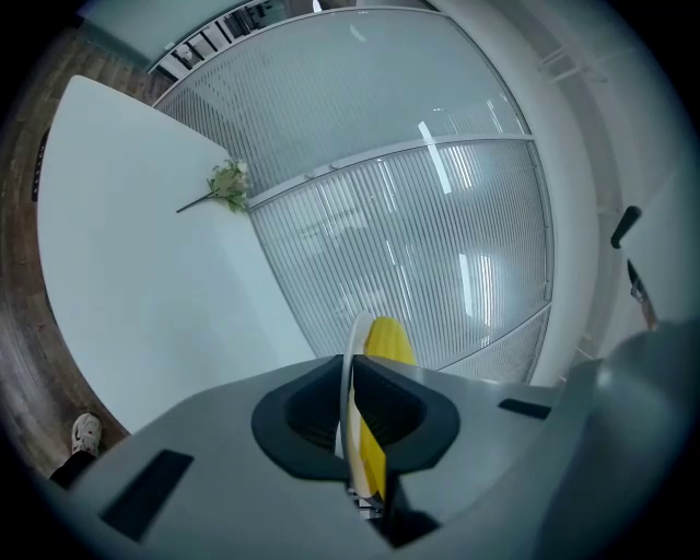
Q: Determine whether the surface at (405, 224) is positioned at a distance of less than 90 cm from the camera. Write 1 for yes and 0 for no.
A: 1
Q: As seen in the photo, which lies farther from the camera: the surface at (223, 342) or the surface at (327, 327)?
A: the surface at (327, 327)
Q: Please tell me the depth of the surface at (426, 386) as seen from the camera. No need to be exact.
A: around 6 cm
